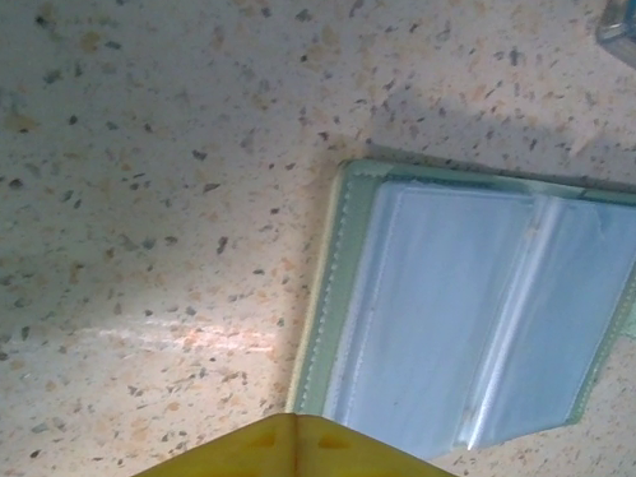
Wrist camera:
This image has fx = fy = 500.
* **farther from lens, point (x=230, y=403) or point (x=245, y=69):** point (x=230, y=403)
* **farther from lens, point (x=449, y=425) or point (x=413, y=45):** point (x=449, y=425)
* **farther from lens, point (x=147, y=64) or point (x=351, y=110):** point (x=351, y=110)
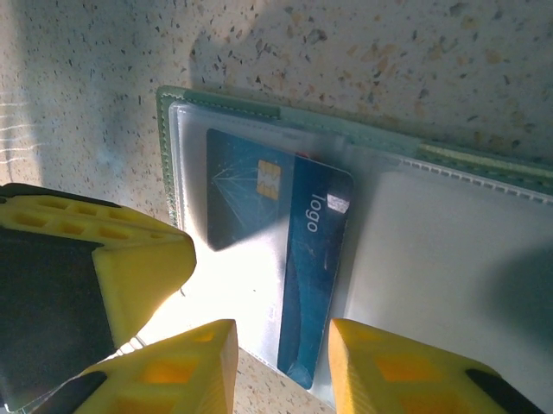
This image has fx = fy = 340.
* **farther from lens, point (x=66, y=173) or point (x=200, y=269):** point (x=66, y=173)
* **farther from lens, point (x=50, y=200) or point (x=330, y=255):** point (x=50, y=200)
* **farther from lens, point (x=240, y=379) or point (x=211, y=93):** point (x=240, y=379)
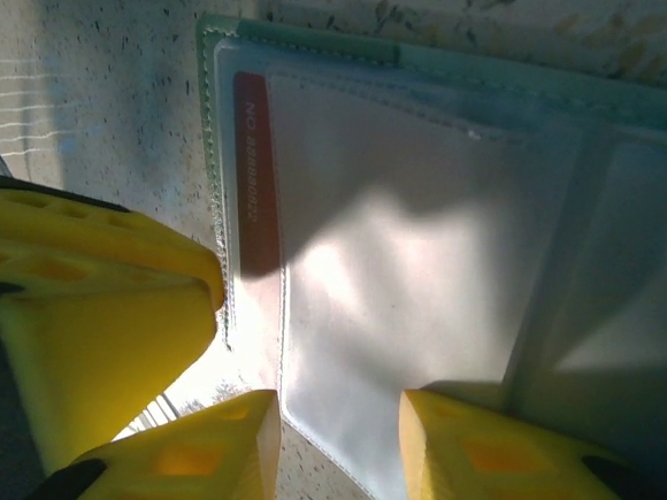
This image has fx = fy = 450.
* **farther from lens, point (x=590, y=375) or point (x=177, y=159):** point (x=177, y=159)
* **farther from lens, point (x=220, y=155) or point (x=202, y=310):** point (x=220, y=155)
* **farther from lens, point (x=227, y=418) or point (x=128, y=85):** point (x=128, y=85)
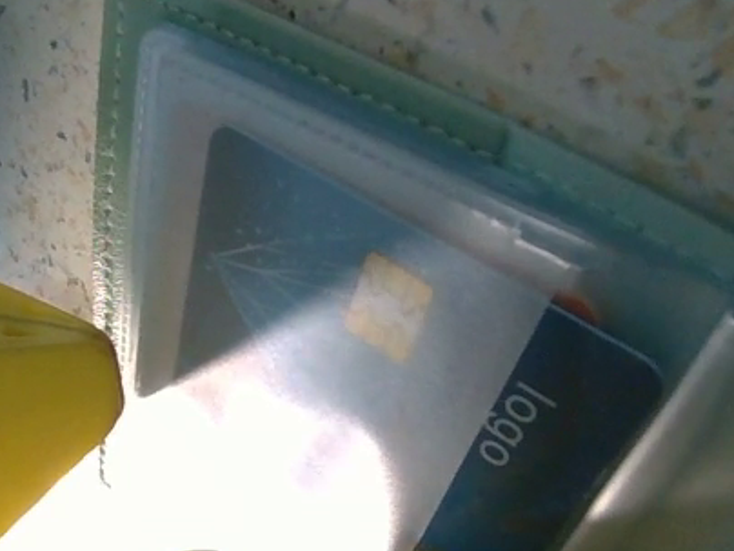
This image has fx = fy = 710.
* **farther from lens, point (x=188, y=340) or point (x=451, y=310):** point (x=188, y=340)
